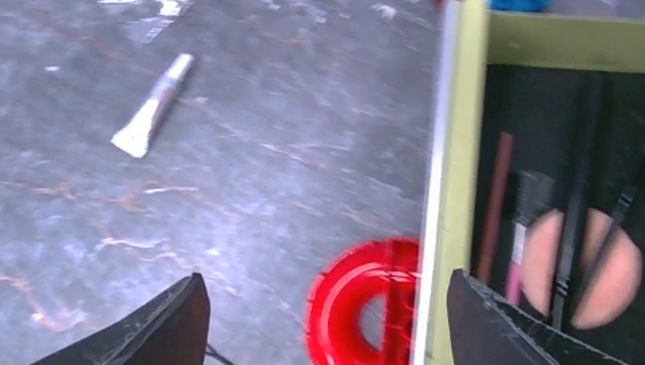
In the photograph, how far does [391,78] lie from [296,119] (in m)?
0.06

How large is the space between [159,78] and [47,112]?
7.9 cm

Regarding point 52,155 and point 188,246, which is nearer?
point 188,246

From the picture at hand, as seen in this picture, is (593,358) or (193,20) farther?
(193,20)

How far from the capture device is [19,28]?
398mm

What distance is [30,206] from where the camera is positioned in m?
0.37

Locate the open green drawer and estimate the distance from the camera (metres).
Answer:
(442, 235), 0.255 metres

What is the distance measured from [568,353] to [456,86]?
19.0 cm

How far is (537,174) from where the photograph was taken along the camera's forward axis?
306 millimetres

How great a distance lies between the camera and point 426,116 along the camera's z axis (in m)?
0.35

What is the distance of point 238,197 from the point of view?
0.35m

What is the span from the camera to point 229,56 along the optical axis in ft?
1.22

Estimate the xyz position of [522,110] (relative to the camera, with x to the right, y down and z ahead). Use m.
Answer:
(0.109, -0.039, 0.316)

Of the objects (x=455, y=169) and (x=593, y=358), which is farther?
(x=455, y=169)

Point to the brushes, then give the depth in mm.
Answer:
(581, 195), 285 mm

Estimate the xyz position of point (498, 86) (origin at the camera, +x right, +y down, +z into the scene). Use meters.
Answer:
(0.097, -0.053, 0.321)

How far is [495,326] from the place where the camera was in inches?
4.07

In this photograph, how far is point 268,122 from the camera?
1.179ft

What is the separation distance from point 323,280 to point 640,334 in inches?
6.64
